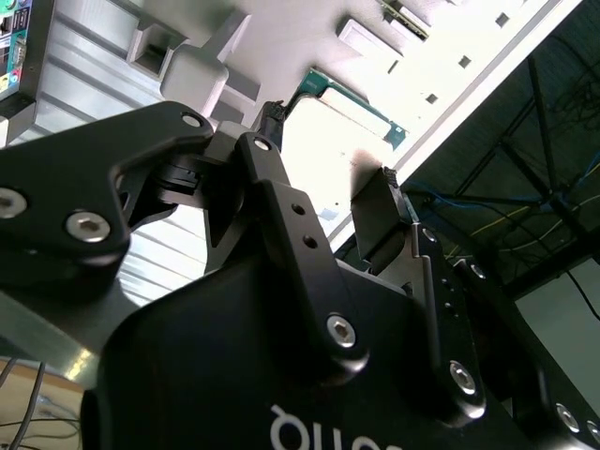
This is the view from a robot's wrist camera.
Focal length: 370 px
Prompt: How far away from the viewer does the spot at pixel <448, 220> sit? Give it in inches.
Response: 56.6 inches

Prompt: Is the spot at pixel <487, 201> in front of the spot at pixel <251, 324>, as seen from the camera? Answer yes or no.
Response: No

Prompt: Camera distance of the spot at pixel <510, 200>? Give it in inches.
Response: 44.6 inches

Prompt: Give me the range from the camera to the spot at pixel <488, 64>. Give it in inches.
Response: 12.8 inches

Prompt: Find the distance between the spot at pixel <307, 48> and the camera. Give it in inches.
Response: 12.3 inches

